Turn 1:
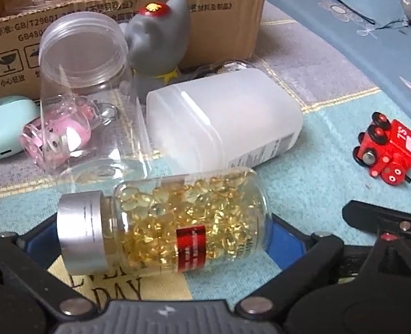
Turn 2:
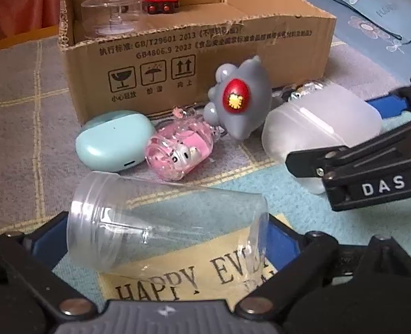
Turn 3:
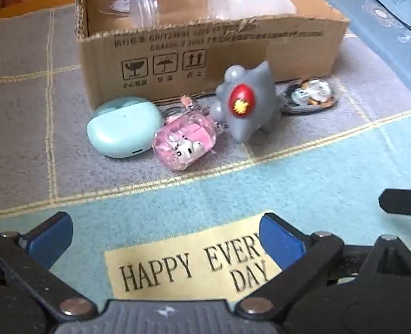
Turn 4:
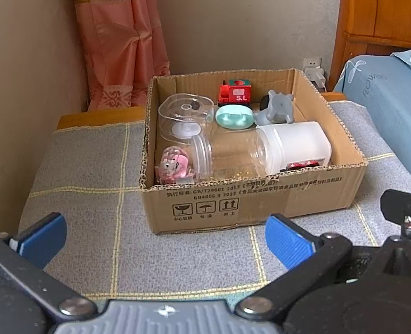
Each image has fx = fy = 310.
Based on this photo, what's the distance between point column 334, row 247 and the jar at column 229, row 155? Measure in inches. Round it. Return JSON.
{"estimate_in": 13}
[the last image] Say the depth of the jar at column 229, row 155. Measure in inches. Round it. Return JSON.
{"estimate_in": 16}
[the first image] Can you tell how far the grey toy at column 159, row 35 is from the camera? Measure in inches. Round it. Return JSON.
{"estimate_in": 6}
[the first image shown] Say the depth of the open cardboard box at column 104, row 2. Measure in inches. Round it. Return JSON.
{"estimate_in": 7}
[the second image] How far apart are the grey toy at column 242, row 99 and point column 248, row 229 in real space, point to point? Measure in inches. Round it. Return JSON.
{"estimate_in": 3}
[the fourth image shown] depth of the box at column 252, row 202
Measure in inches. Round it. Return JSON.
{"estimate_in": 12}
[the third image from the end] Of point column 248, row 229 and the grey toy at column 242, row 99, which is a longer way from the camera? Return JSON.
{"estimate": "grey toy at column 242, row 99"}
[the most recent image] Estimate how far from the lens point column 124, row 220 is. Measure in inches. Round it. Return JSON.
{"estimate_in": 14}
